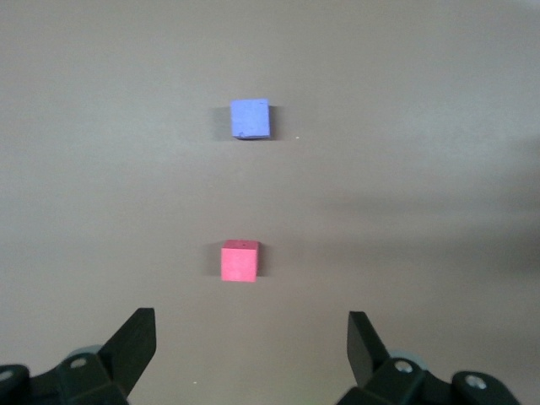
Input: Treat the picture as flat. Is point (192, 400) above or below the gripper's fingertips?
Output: Point (192, 400) appears below the gripper's fingertips in the picture.
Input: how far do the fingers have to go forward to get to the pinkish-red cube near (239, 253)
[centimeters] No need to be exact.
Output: Around 40 centimeters forward.
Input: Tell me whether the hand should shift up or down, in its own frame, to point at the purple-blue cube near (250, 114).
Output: Shift up.
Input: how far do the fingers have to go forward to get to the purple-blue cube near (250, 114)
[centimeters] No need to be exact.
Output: Around 39 centimeters forward.
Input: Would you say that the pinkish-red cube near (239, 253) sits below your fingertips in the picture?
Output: No.
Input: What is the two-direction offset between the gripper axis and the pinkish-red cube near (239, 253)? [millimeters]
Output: Shift 48 millimeters to the left and 55 millimeters down.
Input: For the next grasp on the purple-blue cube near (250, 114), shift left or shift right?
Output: Left, no doubt.
